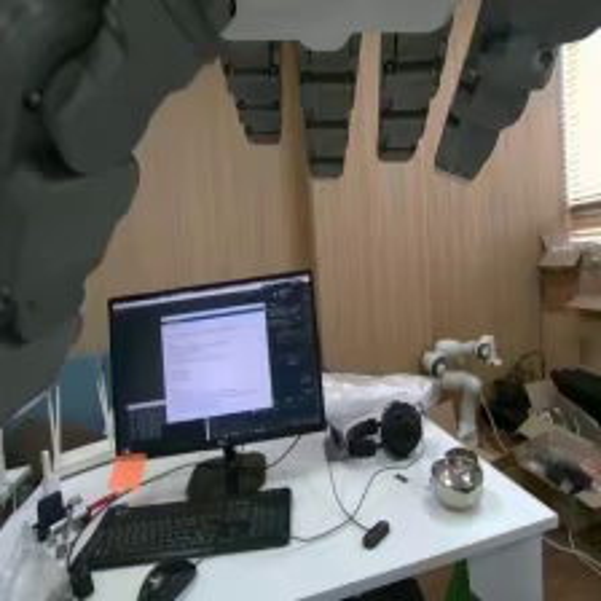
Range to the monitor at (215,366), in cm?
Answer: The depth is 97.2 centimeters.
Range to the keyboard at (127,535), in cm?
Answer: The depth is 79.4 centimeters.
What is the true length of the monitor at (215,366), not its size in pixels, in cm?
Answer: close to 53.8 centimeters
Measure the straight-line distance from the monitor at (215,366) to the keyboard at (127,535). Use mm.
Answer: 345 millimeters or so.
